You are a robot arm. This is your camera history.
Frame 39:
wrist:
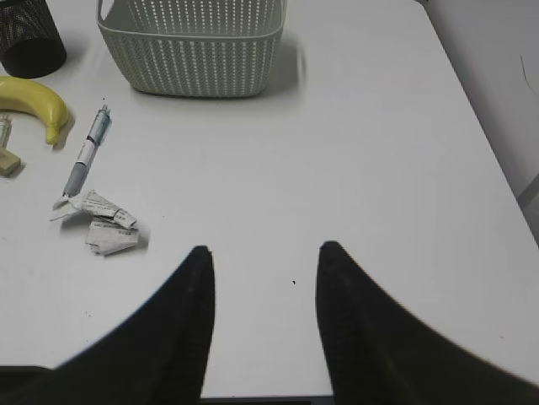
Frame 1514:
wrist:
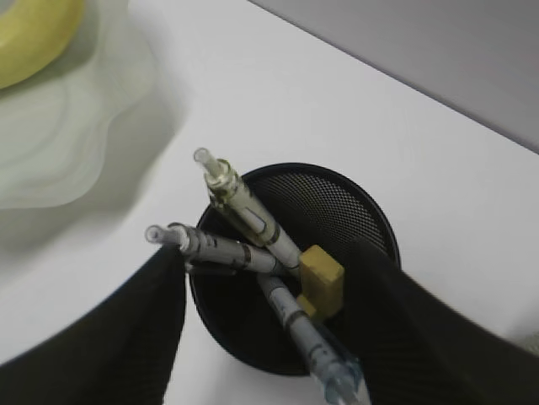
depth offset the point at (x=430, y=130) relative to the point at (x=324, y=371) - 7 in
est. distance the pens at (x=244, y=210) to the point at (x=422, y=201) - 6 in
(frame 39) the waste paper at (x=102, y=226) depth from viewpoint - 15 in
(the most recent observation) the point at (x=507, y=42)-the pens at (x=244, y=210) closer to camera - the pens at (x=244, y=210)
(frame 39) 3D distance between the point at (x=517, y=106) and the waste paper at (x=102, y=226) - 18 in
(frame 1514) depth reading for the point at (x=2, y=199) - 10 in
